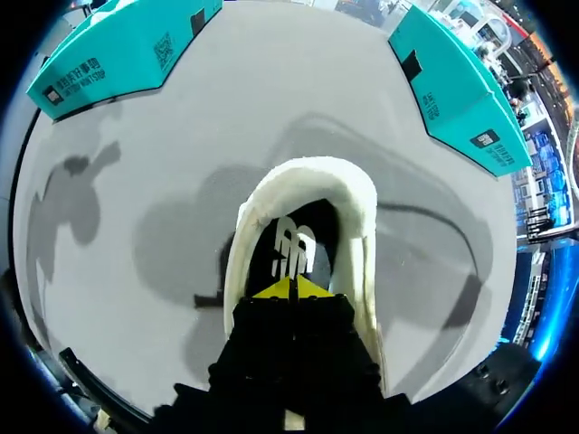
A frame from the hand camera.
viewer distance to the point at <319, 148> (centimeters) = 19.4
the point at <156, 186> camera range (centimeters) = 15.6
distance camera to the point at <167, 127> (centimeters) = 16.6
